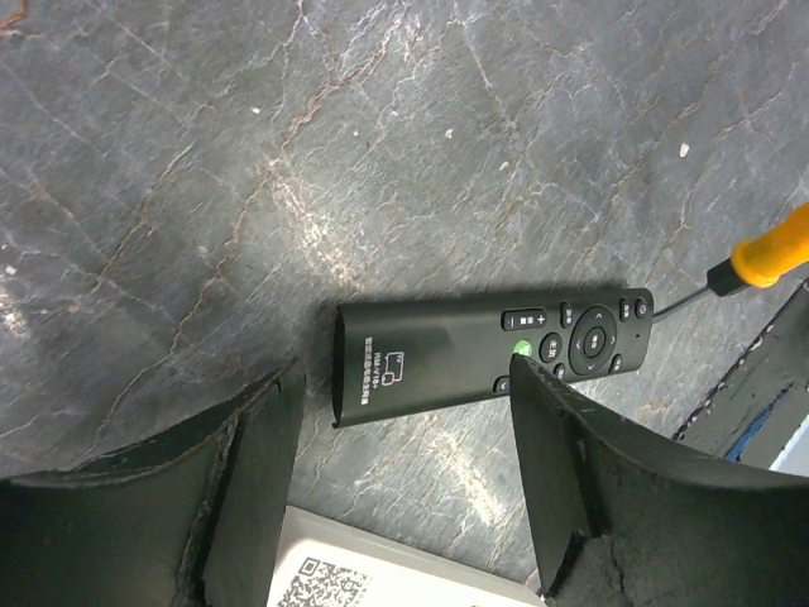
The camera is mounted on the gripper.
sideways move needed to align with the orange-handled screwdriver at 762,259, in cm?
right 13.2
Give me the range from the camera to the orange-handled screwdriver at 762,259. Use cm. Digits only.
18.1
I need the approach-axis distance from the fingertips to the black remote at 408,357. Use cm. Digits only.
0.7
